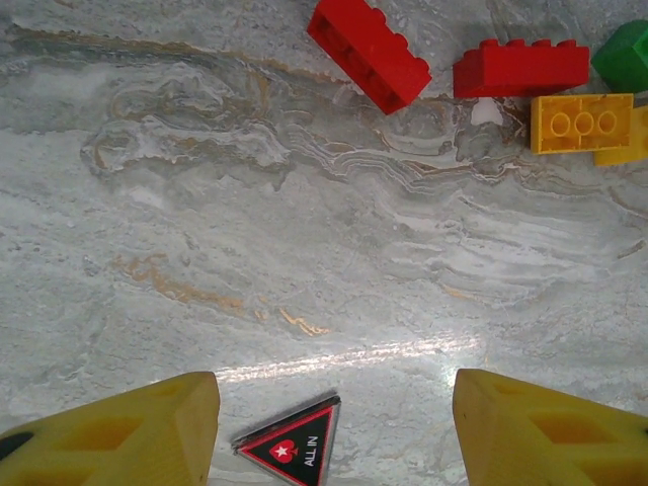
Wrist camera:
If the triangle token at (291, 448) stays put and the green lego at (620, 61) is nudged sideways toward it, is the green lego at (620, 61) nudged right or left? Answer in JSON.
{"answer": "left"}
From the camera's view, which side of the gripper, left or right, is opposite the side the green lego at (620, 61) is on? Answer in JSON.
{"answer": "left"}
